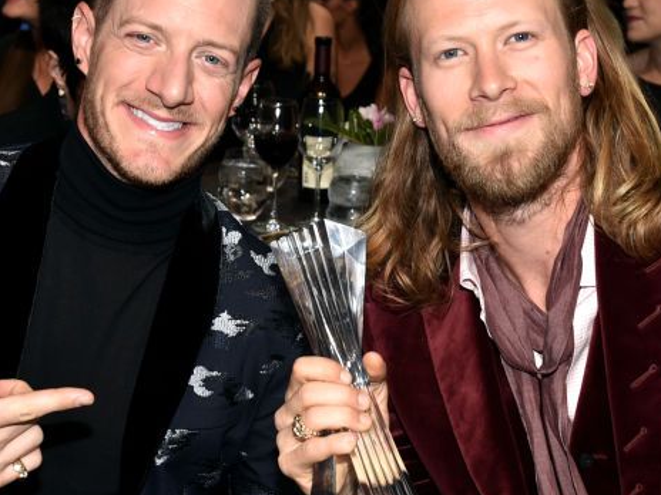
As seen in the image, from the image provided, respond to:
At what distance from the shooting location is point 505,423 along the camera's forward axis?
69.6 inches

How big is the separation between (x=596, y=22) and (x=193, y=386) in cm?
88

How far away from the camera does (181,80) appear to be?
1.86m

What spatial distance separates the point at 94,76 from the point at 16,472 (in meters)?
0.72

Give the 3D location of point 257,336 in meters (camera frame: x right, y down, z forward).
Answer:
(-0.11, 0.14, 1.88)

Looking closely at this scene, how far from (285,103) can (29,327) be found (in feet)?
4.87

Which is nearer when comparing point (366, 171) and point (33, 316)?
point (33, 316)

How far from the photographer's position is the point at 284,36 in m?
4.35

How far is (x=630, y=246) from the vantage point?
1.73 meters

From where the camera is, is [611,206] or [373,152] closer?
[611,206]

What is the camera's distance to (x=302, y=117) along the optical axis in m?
3.64

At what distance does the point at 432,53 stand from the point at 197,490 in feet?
2.49

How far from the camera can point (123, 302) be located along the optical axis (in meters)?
1.86

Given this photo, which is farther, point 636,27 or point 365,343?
point 636,27

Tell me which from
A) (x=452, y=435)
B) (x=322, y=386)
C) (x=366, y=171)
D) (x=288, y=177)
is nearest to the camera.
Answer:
(x=322, y=386)

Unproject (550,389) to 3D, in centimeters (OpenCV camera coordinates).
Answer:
(32, 21, 178)

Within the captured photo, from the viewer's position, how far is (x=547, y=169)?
5.99ft

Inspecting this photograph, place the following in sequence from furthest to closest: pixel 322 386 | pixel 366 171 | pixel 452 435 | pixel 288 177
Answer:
1. pixel 288 177
2. pixel 366 171
3. pixel 452 435
4. pixel 322 386

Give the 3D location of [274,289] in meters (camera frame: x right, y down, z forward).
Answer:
(-0.09, 0.07, 1.93)

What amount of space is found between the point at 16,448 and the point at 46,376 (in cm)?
42

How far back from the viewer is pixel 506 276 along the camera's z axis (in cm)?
186

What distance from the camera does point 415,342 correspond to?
1.85 meters

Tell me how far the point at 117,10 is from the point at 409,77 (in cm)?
47
